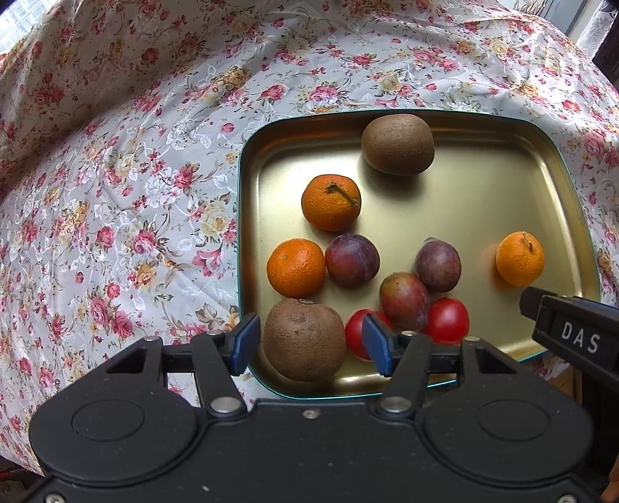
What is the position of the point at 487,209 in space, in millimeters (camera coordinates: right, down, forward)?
(153, -37, 217)

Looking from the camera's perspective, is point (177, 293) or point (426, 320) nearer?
point (426, 320)

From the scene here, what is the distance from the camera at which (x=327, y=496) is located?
3.6 cm

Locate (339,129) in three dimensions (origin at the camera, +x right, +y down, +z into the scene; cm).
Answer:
(2.3, -10.4, 22.9)

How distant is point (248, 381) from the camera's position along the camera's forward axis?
0.646 feet

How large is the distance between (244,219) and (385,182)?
0.117 metres

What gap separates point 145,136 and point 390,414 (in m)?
0.337

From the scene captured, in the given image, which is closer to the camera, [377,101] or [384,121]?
[384,121]

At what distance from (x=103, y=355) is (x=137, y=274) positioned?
0.087 m

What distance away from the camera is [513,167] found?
0.225 meters

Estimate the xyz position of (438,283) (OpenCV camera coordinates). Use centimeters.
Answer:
(8.4, 2.1, 18.0)

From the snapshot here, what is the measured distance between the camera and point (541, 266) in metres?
0.172

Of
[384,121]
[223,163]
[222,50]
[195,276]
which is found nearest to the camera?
[384,121]

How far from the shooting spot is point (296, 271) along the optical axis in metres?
0.184

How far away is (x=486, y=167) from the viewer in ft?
0.744

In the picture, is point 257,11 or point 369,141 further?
point 257,11

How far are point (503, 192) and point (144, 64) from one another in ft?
1.454

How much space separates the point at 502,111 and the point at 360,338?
0.279m

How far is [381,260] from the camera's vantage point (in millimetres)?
213

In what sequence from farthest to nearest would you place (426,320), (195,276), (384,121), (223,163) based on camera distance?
(223,163) → (195,276) → (384,121) → (426,320)

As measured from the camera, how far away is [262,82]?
0.275m

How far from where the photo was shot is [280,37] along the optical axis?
0.270 meters

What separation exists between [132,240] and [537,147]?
1.356 ft
